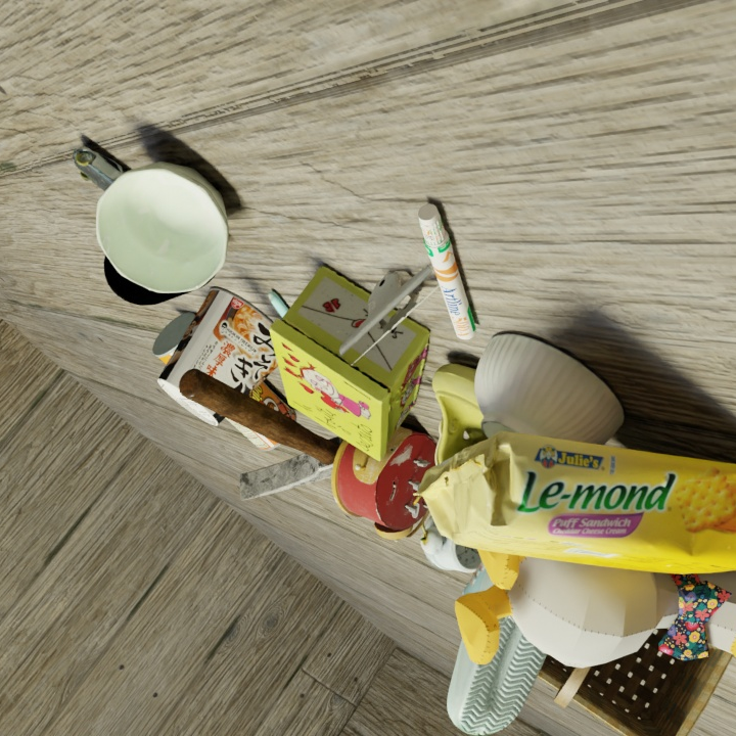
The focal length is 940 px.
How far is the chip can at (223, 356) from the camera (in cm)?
128.4
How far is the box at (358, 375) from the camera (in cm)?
89.0
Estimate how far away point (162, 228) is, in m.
0.796
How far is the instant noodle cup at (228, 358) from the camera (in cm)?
108.5
